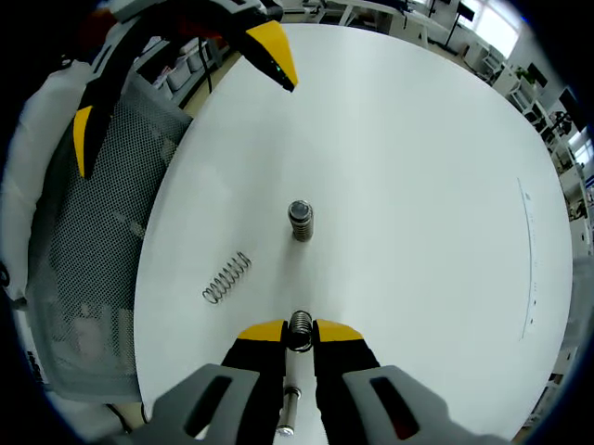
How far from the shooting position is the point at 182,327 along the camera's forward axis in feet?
0.500

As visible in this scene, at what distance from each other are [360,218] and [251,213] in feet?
0.331

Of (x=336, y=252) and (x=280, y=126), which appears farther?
(x=280, y=126)

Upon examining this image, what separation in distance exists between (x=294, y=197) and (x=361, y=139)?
0.104 m

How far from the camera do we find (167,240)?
0.578 ft

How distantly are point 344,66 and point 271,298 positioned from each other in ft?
1.198

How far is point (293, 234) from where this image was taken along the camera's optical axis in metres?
0.173

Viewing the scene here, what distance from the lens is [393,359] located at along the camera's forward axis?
0.455 ft

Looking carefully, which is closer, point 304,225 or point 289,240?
point 304,225

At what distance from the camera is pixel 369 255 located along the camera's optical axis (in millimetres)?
165

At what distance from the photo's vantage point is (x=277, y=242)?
0.562ft

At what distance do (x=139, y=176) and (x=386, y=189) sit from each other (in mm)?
308

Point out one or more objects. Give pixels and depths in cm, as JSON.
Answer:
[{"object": "spring", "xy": [299, 324], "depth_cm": 10.8}]

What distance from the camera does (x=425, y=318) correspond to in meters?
0.146

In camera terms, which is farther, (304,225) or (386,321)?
(386,321)

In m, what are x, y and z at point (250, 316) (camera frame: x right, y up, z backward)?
(-0.044, -0.076, -0.155)

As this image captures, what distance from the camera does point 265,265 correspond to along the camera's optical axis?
16.7 centimetres

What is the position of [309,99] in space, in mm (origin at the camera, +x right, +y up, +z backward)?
(12, 172, -218)
